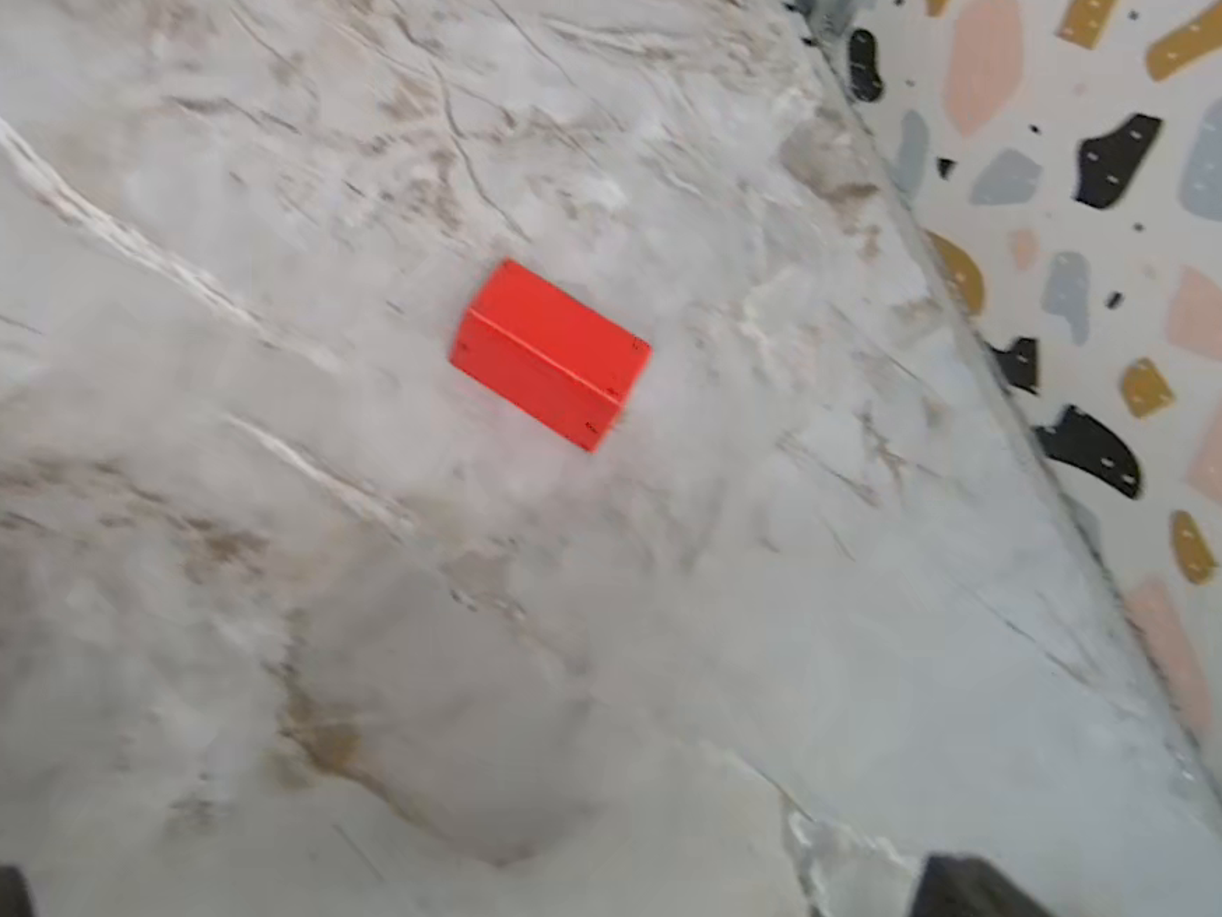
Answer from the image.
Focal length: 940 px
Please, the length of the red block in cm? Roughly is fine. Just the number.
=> 6
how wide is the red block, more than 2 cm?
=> Yep.
